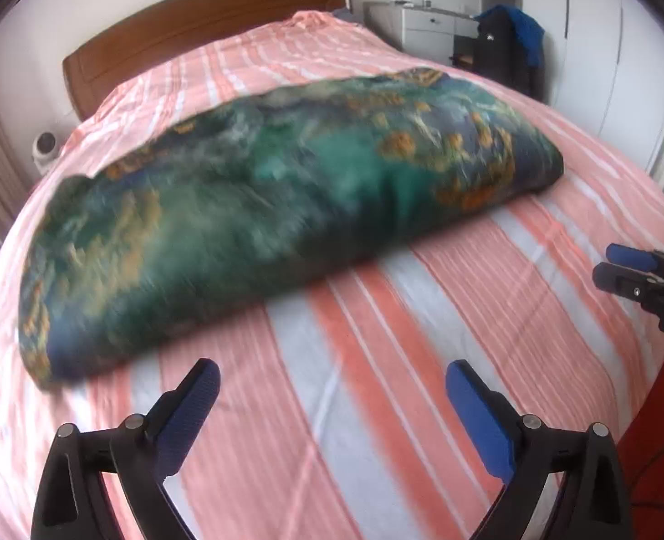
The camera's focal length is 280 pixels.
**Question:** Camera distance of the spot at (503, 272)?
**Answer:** 17.5 cm

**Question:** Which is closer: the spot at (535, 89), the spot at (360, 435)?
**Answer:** the spot at (360, 435)

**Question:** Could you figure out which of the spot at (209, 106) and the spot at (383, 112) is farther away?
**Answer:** the spot at (209, 106)

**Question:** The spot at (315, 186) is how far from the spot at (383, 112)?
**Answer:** 10.0 cm

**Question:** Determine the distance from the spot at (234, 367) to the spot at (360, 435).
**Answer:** 8.0 cm

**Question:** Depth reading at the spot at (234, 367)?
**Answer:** 15.0 cm

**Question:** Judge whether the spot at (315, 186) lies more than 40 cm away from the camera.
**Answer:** no

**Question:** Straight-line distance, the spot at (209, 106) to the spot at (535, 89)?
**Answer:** 158.0 cm

